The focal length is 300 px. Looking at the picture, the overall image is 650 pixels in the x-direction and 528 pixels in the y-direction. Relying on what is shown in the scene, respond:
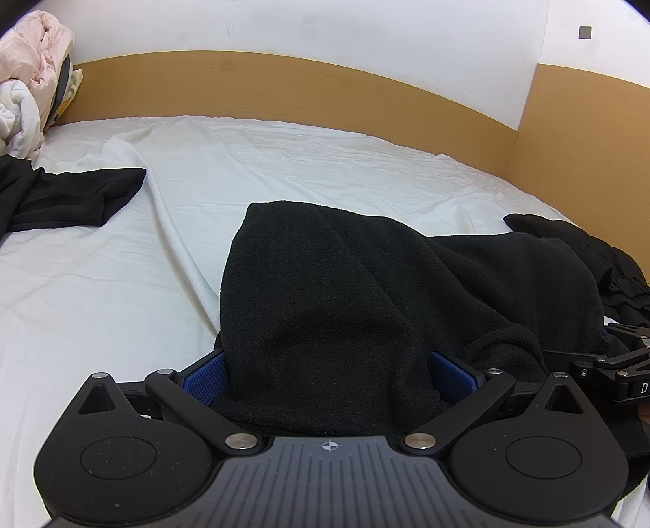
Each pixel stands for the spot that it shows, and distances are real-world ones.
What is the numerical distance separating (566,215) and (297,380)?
1022 millimetres

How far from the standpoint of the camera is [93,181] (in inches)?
10.71

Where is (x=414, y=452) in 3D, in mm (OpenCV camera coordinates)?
(17, 37, 55)

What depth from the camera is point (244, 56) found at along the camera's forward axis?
0.673m

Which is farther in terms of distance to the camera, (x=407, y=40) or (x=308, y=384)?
(x=407, y=40)

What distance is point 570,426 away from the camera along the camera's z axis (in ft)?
0.165

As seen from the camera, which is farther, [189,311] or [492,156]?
[492,156]

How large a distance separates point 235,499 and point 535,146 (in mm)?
1232

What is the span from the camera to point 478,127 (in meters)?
0.882

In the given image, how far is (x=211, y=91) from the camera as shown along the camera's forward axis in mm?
715

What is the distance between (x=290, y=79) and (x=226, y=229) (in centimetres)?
70.1

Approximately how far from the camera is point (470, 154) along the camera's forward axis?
0.933m

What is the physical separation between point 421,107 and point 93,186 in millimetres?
904

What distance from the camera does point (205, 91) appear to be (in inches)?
28.01

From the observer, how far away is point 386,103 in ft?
2.665

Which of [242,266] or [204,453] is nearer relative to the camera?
[204,453]

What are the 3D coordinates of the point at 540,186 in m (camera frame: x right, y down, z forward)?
(0.729, -0.319, 0.857)
